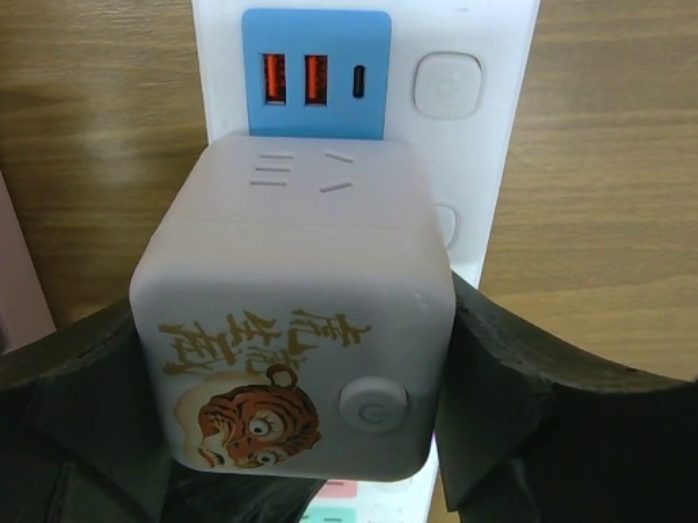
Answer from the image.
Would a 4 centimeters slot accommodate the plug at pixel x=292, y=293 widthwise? no
